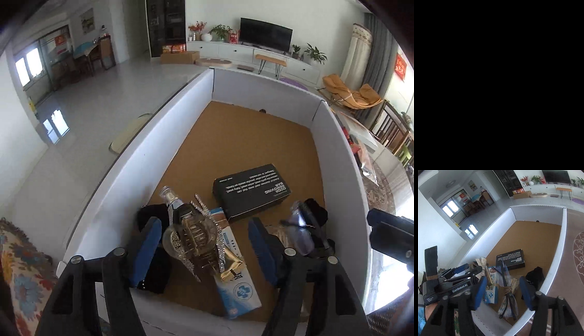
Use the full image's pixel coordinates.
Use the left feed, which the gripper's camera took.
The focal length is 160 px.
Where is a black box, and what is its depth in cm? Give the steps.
Position in the image: (251, 194)
Edges: (243, 170), (259, 211)
Size in pixels = sqrt((259 - 243)^2 + (211 - 170)^2) = 44 px
Actual size: about 6.3 cm
Distance from the camera = focal length * actual size / size in pixels = 160 * 6.3 / 44 = 22.9 cm
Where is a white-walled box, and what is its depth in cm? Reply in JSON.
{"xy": [334, 145], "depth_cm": 23.1}
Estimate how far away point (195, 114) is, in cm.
32.2
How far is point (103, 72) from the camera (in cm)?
259.4
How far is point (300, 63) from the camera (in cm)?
172.1
